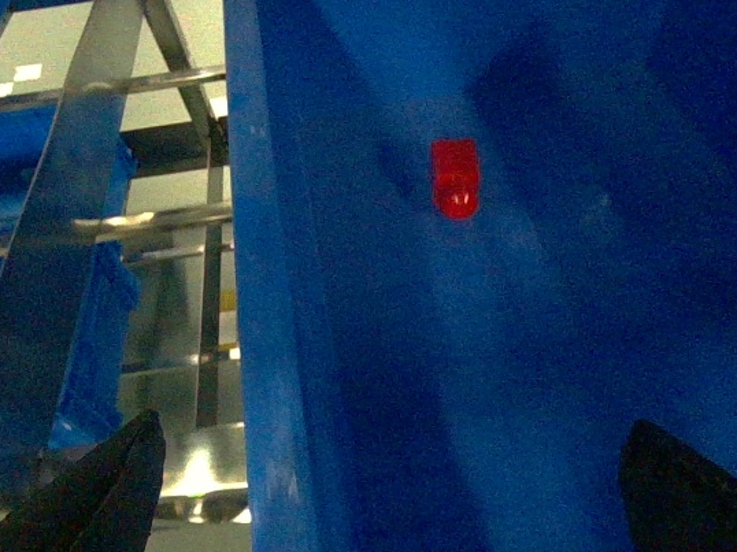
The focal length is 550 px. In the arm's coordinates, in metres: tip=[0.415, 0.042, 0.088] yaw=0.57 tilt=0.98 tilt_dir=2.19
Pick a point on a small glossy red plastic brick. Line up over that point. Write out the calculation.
Small glossy red plastic brick: pixel (455, 178)
Spot straight below the gripper: (391, 520)
Error right in the picture ≈ 0.052 m
Error up in the picture ≈ 0.229 m
Picture right, in the arm's axes = (cos(yaw), sin(yaw)) = (cos(0.57), sin(0.57)) = (0.842, 0.540)
Picture up, in the arm's axes = (-sin(yaw), cos(yaw)) = (-0.540, 0.842)
Move = error right * picture right + error up * picture up = 0.052 * (0.842, 0.540) + 0.229 * (-0.540, 0.842) = (-0.080, 0.221) m
New position = tip + move = (0.415, 0.042) + (-0.080, 0.221) = (0.335, 0.263) m
Length of the move = sqrt((-0.080)^2 + 0.221^2) = 0.235 m
Lined up before the move (within 0.02 m)? 0.235 >= 0.02, so no
